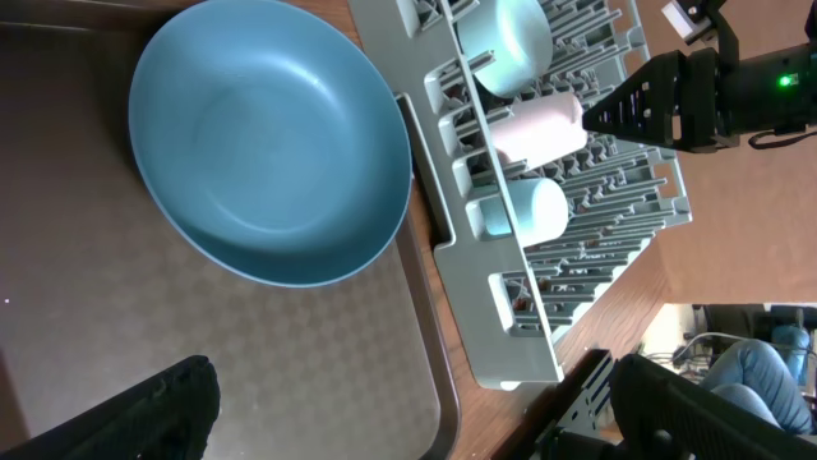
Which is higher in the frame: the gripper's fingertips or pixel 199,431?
In the frame, the gripper's fingertips appear higher than pixel 199,431.
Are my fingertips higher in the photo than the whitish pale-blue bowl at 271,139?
No.
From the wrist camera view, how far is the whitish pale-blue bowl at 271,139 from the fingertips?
It's 27.2 centimetres.
